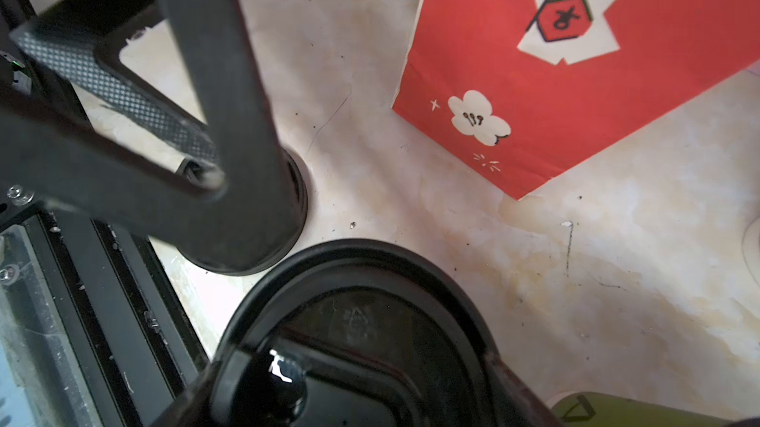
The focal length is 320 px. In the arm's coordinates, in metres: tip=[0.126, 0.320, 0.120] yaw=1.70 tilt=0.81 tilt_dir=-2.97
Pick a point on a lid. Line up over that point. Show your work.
Lid: at (351, 399)
Going straight down, the gripper lands at: (349, 374)
Error right in the image ~ 0.001 m
Error up in the image ~ -0.002 m
Image right, in the arm's axes = (cos(yaw), sin(yaw)) = (cos(1.70), sin(1.70)) = (-0.129, 0.992)
Image up, in the arm's axes = (-sin(yaw), cos(yaw)) = (-0.992, -0.129)
Move = error right * image right + error up * image up = 0.001 * (-0.129, 0.992) + (-0.002) * (-0.992, -0.129) = (0.002, 0.001) m
Target = tip + move = (0.126, 0.320) + (0.002, 0.001) = (0.128, 0.321) m
Distance to move = sqrt(0.002**2 + 0.001**2) = 0.002 m
Lined up already (within 0.02 m)? 0.002 < 0.02, so yes
